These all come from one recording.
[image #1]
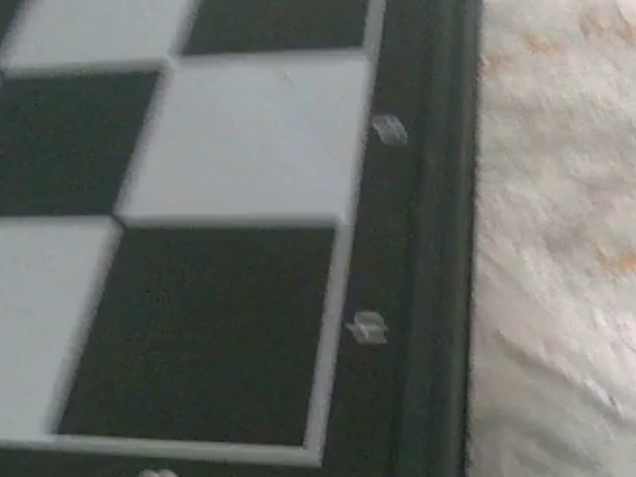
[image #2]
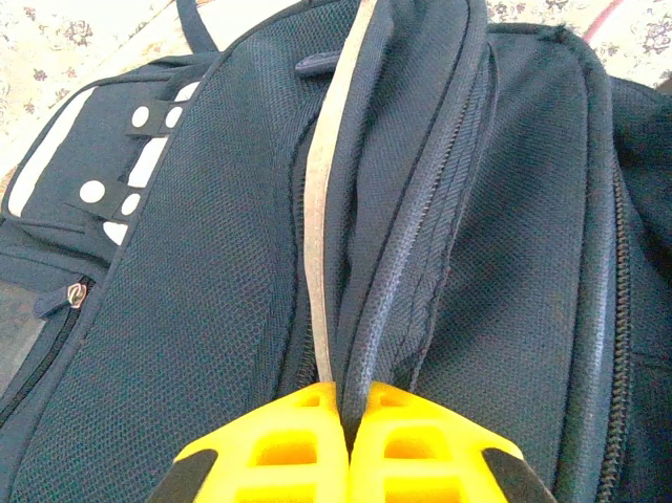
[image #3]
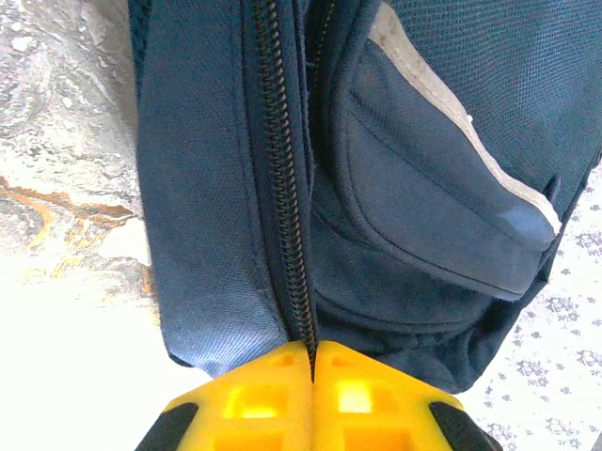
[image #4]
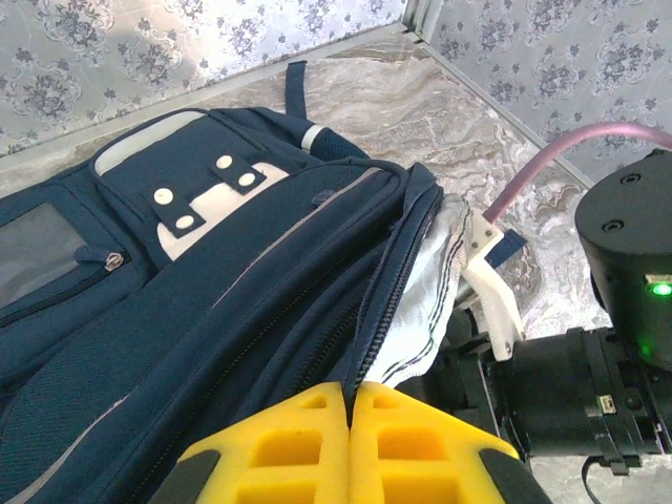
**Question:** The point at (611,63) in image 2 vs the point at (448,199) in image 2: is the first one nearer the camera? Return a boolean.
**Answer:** False

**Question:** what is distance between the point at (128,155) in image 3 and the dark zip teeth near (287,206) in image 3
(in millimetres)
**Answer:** 78

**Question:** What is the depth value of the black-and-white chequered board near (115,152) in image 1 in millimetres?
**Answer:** 141

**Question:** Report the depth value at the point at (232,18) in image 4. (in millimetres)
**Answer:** 490

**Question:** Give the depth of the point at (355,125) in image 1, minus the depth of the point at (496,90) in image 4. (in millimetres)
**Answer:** -510

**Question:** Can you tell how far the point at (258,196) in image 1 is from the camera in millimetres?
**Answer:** 129

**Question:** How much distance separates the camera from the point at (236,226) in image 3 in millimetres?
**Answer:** 99

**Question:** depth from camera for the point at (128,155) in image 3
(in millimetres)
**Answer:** 134

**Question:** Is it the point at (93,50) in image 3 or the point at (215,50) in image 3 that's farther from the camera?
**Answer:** point at (93,50) in image 3

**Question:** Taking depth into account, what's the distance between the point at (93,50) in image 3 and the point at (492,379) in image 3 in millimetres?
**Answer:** 703

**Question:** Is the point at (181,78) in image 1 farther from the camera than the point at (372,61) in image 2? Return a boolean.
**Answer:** True

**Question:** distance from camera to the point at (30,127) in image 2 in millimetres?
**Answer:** 393

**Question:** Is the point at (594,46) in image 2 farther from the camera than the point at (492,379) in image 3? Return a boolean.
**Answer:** False

